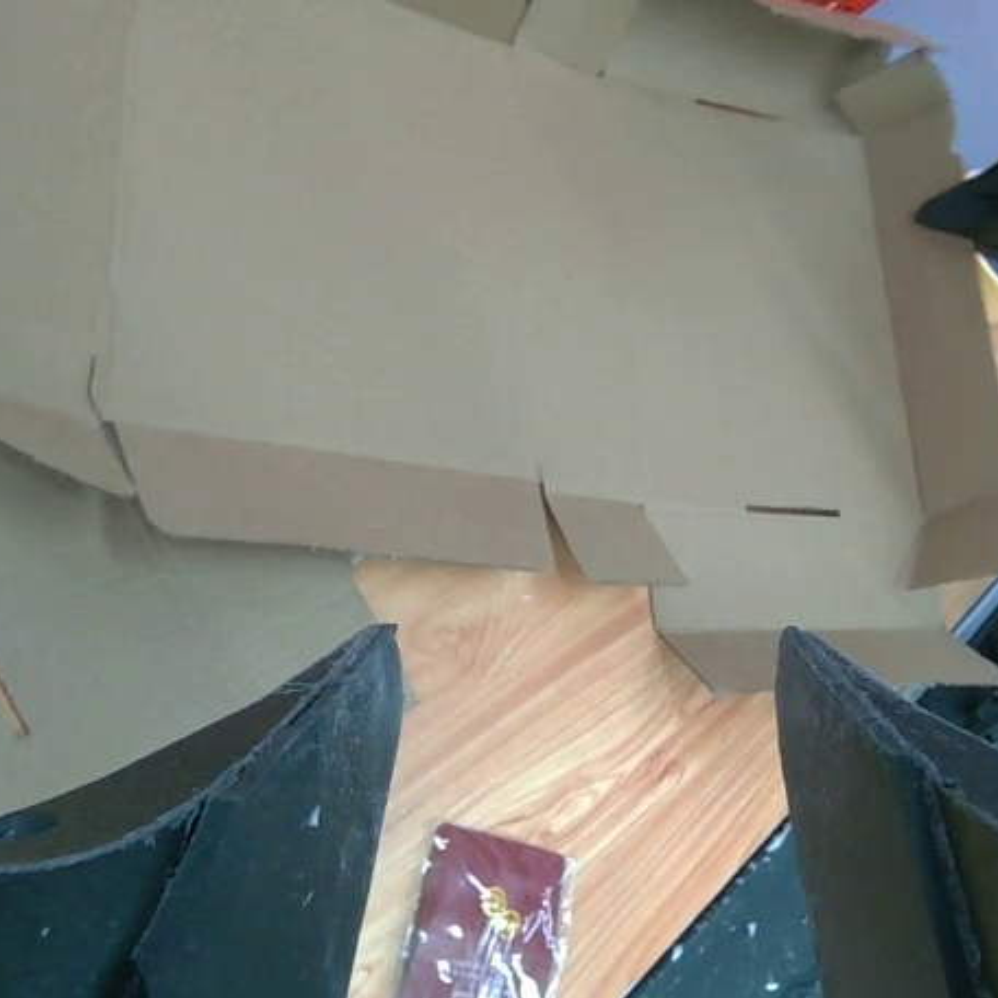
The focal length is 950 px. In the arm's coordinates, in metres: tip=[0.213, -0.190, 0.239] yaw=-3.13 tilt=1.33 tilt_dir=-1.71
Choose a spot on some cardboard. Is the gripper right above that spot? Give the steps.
Cardboard: at (395, 289)
Spot straight below the gripper: (249, 797)
Error right in the picture ≈ 0.030 m
Error up in the picture ≈ 0.225 m
Picture right, in the arm's axes = (cos(yaw), sin(yaw)) = (cos(-3.13), sin(-3.13)) = (-1.000, -0.012)
Picture up, in the arm's axes = (-sin(yaw), cos(yaw)) = (0.012, -1.000)
Move = error right · picture right + error up · picture up = 0.030 · (-1.000, -0.012) + 0.225 · (0.012, -1.000) = (-0.027, -0.225) m
New position = tip + move = (0.213, -0.190) + (-0.027, -0.225) = (0.186, -0.415) m
Distance to move = √((-0.027)² + (-0.225)²) = 0.227 m
Lined up (within 0.02 m)? 0.227 ≥ 0.02, so no
